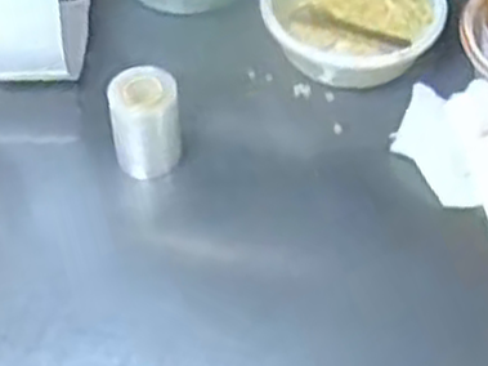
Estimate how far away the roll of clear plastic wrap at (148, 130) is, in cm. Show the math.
Endpoints: (137, 66), (153, 180)
Physical size ≈ 9.6 cm
Apparent size = √((153 − 137)² + (180 − 66)²) = 115 px
Focal length ≈ 1020 px
Depth = focal length × physical size ÷ apparent size = 1020 × 9.6 ÷ 115 = 85.1 cm
